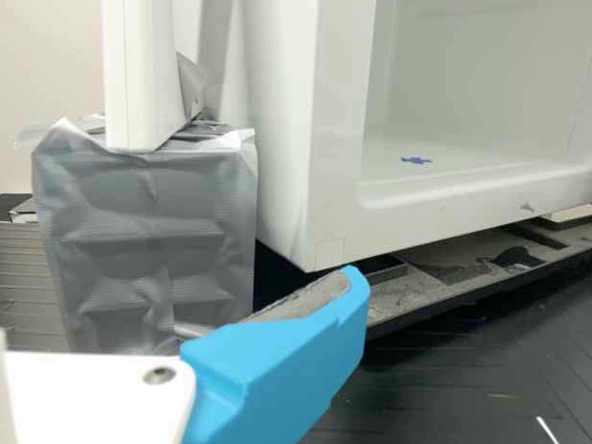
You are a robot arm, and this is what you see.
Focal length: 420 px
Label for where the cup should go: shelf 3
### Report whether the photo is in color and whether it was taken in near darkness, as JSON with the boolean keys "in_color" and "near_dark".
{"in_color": true, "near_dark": false}

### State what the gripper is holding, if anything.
Nothing visible

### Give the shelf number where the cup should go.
Shelf 3

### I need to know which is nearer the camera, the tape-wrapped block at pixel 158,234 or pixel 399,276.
The tape-wrapped block at pixel 158,234

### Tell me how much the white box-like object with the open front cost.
Can't tell from the photo

